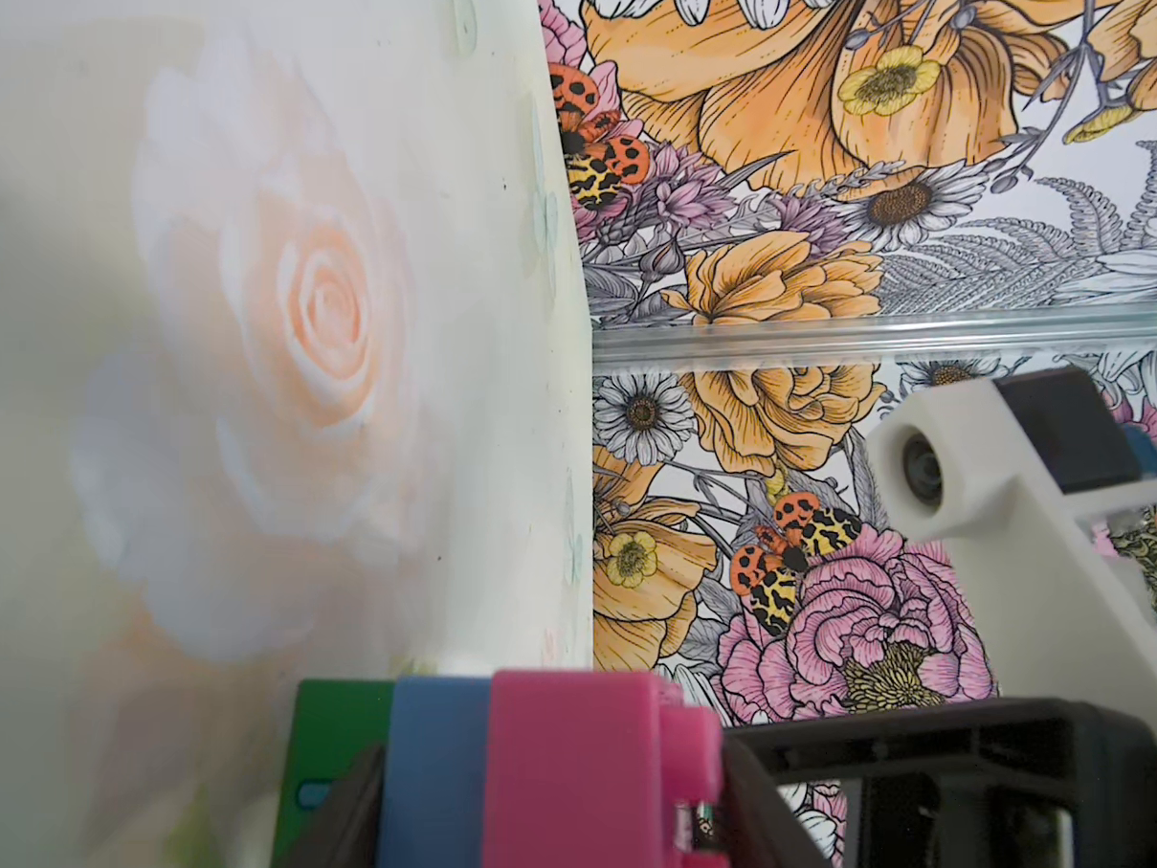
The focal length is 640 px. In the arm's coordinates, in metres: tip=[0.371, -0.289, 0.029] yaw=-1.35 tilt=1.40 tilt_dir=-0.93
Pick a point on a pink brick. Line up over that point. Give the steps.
Pink brick: at (584, 838)
Spot straight below the gripper: (335, 758)
Error right in the image: about -0.022 m (measured in the arm's xy plane; from this camera angle, the point appears right of the landing spot)
Error up in the image: about 0.008 m (measured in the arm's xy plane; from this camera angle, the point appears below the landing spot)
Image right, in the arm's axes = (cos(yaw), sin(yaw)) = (cos(-1.35), sin(-1.35)) = (0.219, -0.976)
Image up, in the arm's axes = (-sin(yaw), cos(yaw)) = (0.976, 0.219)
Move = error right * image right + error up * image up = -0.022 * (0.219, -0.976) + 0.008 * (0.976, 0.219) = (0.003, 0.023) m
New position = tip + move = (0.371, -0.289) + (0.003, 0.023) = (0.374, -0.266) m
Distance to move = sqrt(0.003^2 + 0.023^2) = 0.023 m
Lined up already (within 0.02 m)? 0.023 >= 0.02, so no
